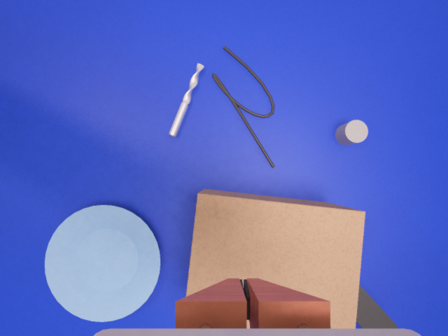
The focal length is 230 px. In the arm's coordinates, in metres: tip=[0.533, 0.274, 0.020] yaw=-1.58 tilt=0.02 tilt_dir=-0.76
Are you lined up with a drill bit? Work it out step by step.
Drill bit: pixel (185, 102)
Where the gripper would land: (234, 243)
Error right in the image: about -0.061 m
Error up in the image: about 0.165 m
Image right, in the arm's axes = (cos(yaw), sin(yaw)) = (cos(-1.58), sin(-1.58)) = (-0.009, -1.000)
Image up, in the arm's axes = (-sin(yaw), cos(yaw)) = (1.000, -0.009)
Move = error right * image right + error up * image up = -0.061 * (-0.009, -1.000) + 0.165 * (1.000, -0.009) = (0.166, 0.060) m
Target = tip + move = (0.533, 0.274) + (0.166, 0.060) = (0.699, 0.334) m
Length of the move = sqrt(0.166^2 + 0.060^2) = 0.177 m
Lined up (within 0.02 m)? 0.177 >= 0.02, so no
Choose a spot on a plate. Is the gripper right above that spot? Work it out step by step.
Plate: pixel (102, 263)
Where the gripper would land: (234, 243)
Error right in the image: about -0.170 m
Error up in the image: about -0.049 m
Image right, in the arm's axes = (cos(yaw), sin(yaw)) = (cos(-1.58), sin(-1.58)) = (-0.009, -1.000)
Image up, in the arm's axes = (-sin(yaw), cos(yaw)) = (1.000, -0.009)
Move = error right * image right + error up * image up = -0.170 * (-0.009, -1.000) + (-0.049) * (1.000, -0.009) = (-0.047, 0.170) m
Target = tip + move = (0.533, 0.274) + (-0.047, 0.170) = (0.486, 0.444) m
Length of the move = sqrt((-0.047)^2 + 0.170^2) = 0.176 m
Lined up (within 0.02 m)? 0.176 >= 0.02, so no
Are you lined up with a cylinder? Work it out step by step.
Cylinder: pixel (351, 132)
Where the gripper would land: (234, 243)
Error right in the image: about 0.153 m
Error up in the image: about 0.120 m
Image right, in the arm's axes = (cos(yaw), sin(yaw)) = (cos(-1.58), sin(-1.58)) = (-0.009, -1.000)
Image up, in the arm's axes = (-sin(yaw), cos(yaw)) = (1.000, -0.009)
Move = error right * image right + error up * image up = 0.153 * (-0.009, -1.000) + 0.120 * (1.000, -0.009) = (0.119, -0.154) m
Target = tip + move = (0.533, 0.274) + (0.119, -0.154) = (0.652, 0.120) m
Length of the move = sqrt(0.119^2 + (-0.154)^2) = 0.195 m
Lined up (within 0.02 m)? 0.195 >= 0.02, so no
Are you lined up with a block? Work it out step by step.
Block: pixel (371, 313)
Where the gripper would land: (234, 243)
Error right in the image: about 0.172 m
Error up in the image: about -0.104 m
Image right, in the arm's axes = (cos(yaw), sin(yaw)) = (cos(-1.58), sin(-1.58)) = (-0.009, -1.000)
Image up, in the arm's axes = (-sin(yaw), cos(yaw)) = (1.000, -0.009)
Move = error right * image right + error up * image up = 0.172 * (-0.009, -1.000) + (-0.104) * (1.000, -0.009) = (-0.106, -0.171) m
Target = tip + move = (0.533, 0.274) + (-0.106, -0.171) = (0.427, 0.103) m
Length of the move = sqrt((-0.106)^2 + (-0.171)^2) = 0.201 m
Lined up (within 0.02 m)? 0.201 >= 0.02, so no
